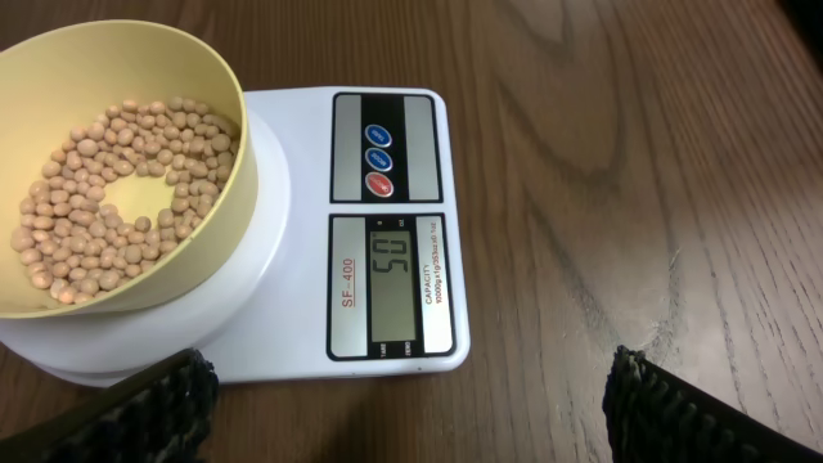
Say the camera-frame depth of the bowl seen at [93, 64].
I'd estimate 0.178 m.
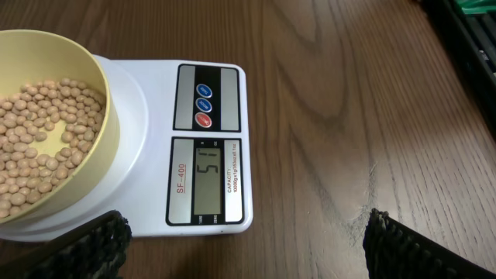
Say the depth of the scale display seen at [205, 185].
I'd estimate 0.191 m.
